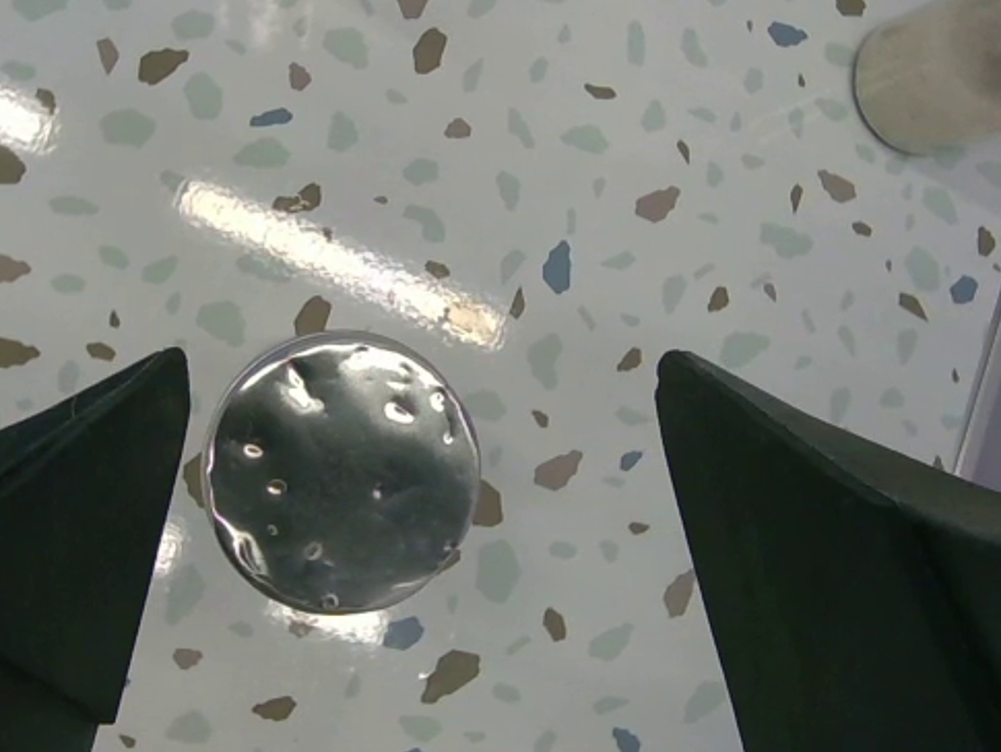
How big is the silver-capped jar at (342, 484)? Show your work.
Real span ≈ 5.7 cm
Opposite edges: (342, 331), (342, 614)
Span in the image = 614 - 331 = 283 px
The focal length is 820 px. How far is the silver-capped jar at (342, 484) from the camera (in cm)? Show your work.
Distance = focal length * real span / span in the image = 820 * 5.7 / 283 = 16.5 cm
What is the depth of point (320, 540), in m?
0.16
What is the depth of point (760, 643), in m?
0.10
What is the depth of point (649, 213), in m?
0.35
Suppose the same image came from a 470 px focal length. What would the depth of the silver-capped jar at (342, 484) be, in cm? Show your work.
Distance = focal length * real span / span in the image = 470 * 5.7 / 283 = 9.5 cm
